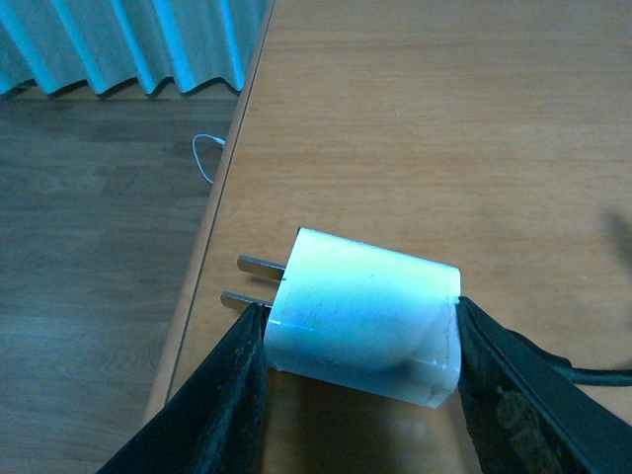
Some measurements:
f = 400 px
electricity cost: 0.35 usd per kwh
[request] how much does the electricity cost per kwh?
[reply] it costs 0.35 usd per kwh.
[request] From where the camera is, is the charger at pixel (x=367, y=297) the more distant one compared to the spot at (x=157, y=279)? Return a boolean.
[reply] false
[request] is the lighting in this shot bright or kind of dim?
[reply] it's fairly dim, with a bluish tint on the lighter things.
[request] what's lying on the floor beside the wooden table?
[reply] a thin white cable
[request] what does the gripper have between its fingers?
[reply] a white plug with two metal prongs
